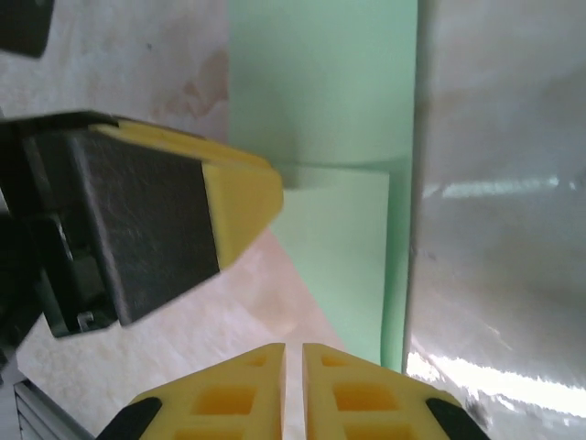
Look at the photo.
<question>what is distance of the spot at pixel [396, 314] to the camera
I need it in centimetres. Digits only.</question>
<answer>13.0</answer>
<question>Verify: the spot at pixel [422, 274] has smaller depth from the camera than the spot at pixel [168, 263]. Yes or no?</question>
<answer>no</answer>
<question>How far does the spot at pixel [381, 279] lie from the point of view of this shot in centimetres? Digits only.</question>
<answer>13.2</answer>
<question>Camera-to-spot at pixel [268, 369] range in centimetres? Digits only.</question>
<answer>7.4</answer>
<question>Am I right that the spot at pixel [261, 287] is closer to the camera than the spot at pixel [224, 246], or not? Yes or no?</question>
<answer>no</answer>
